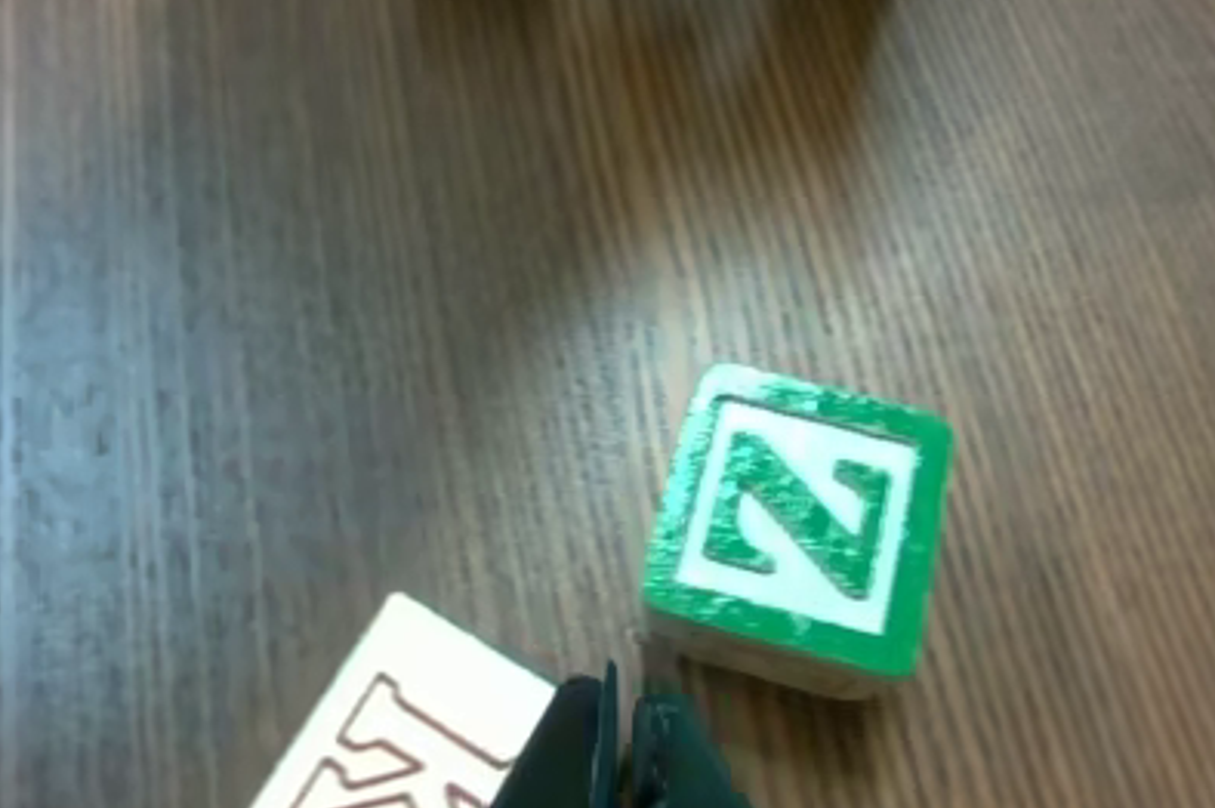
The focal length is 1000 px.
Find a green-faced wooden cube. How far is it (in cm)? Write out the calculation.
Pixel: (794, 547)
Edge pixels: (664, 500), (934, 567)
Size in pixels = sqrt((934 - 664)^2 + (567 - 500)^2) = 278 px
Physical size: about 3.0 cm
Depth = focal length * physical size / size in pixels = 1000 * 3.0 / 278 = 10.8 cm
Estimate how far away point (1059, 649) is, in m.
0.133
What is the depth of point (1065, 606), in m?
0.135
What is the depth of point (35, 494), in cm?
14.7
